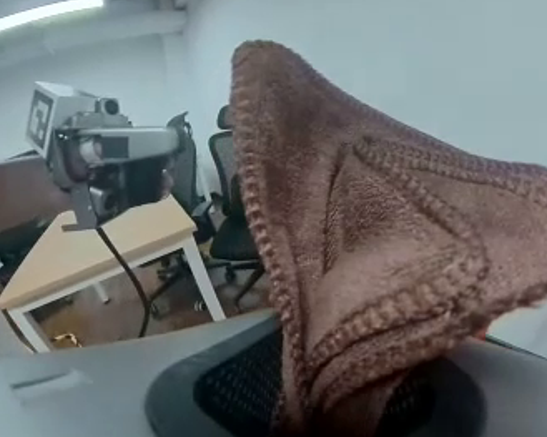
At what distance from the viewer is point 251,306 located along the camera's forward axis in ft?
4.427

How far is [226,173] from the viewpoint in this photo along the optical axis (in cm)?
149.3

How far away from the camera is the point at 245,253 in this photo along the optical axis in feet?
3.865

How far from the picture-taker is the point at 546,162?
42.9 cm

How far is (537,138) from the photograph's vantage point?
43.2 cm
